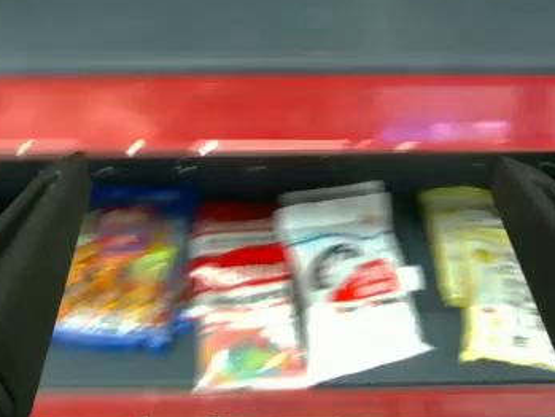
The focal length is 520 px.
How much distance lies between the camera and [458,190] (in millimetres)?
769

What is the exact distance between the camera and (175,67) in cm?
27.3

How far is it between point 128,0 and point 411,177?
1.718 ft

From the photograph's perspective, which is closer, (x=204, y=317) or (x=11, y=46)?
(x=11, y=46)

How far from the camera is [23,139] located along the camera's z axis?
27.5 centimetres

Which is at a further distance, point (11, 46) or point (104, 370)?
point (104, 370)

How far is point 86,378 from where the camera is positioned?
0.58 metres

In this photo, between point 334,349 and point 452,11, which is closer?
point 452,11

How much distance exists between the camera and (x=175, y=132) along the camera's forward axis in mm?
279

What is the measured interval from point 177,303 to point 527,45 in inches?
18.67

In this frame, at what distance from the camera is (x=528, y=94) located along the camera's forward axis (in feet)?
0.92

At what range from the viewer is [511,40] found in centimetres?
29.3

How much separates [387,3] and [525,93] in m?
0.10

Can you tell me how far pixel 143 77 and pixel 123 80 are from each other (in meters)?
0.01

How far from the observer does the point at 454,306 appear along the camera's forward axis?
2.162 ft

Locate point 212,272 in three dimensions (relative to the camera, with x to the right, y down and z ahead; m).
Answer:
(-0.080, 0.079, 0.631)

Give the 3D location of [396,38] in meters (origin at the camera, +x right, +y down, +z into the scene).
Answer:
(0.067, -0.095, 0.295)

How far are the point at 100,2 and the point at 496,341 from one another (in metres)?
0.54

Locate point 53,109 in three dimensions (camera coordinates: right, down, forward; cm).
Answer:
(-12.0, -5.3, 27.1)

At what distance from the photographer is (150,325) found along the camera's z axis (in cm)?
59.4

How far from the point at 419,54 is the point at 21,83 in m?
0.21
